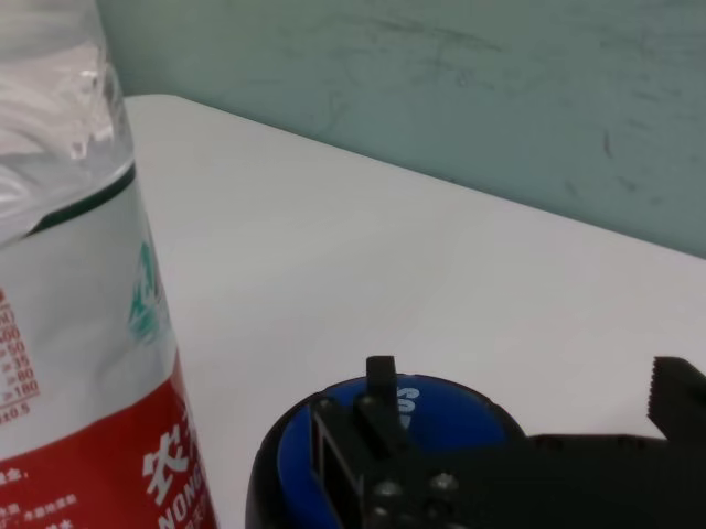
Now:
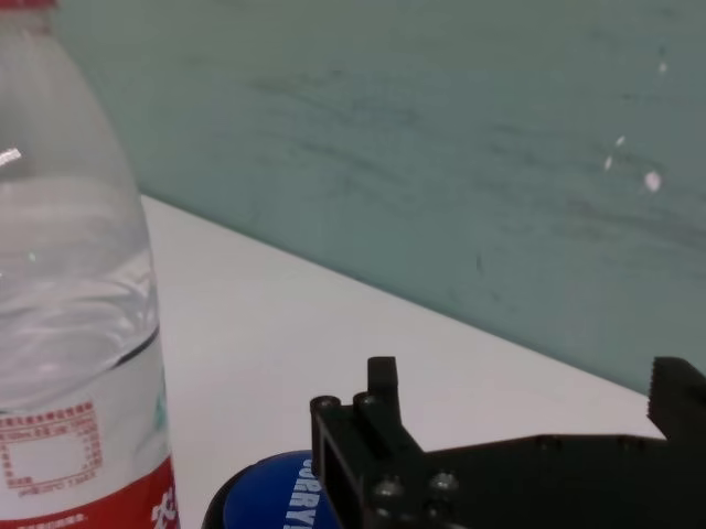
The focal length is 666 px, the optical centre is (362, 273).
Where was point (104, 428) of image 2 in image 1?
[30, 334]
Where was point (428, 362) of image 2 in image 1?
[541, 269]
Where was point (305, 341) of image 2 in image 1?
[388, 251]
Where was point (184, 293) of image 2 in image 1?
[253, 206]
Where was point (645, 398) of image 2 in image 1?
out of view
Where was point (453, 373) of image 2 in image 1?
[575, 281]
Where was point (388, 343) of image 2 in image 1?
[489, 249]
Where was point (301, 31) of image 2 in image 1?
out of view
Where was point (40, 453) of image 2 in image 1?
out of view
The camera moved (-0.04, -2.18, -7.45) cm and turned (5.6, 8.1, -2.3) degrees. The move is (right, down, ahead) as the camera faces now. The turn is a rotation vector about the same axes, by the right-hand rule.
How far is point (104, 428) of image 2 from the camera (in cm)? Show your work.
Same point in image 1: (30, 334)
Lens distortion: small
Corrected for the turn = (30, 334) rotated by (-5.6, -8.1, 2.3) degrees = (-107, 392)
Shift in x = -107 − 104 = -211 px
Pixels from centre = -107 − 362 = -469 px
Depth = (focal length × move right − pixels from centre × move ahead) / shift = (666 × (-0.04) − (-469) × (-7.45)) / (-211) = (-26.64 − 3494.05) / (-211) = -3520.69 / (-211) = 16.7 cm
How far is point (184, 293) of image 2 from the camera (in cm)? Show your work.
Same point in image 1: (253, 206)
Lens distortion: small
Corrected for the turn = (253, 206) rotated by (-5.6, -8.1, 2.3) degrees = (156, 264)
Shift in y = 264 − 293 = -29 px
Pixels from centre = 264 − 273 = -9 px
Depth = (focal length × move down − pixels from centre × move ahead) / shift = (666 × (-2.18) − (-9) × (-7.45)) / (-29) = (-1451.88 − 67.05) / (-29) = -1518.93 / (-29) = 52.4 cm
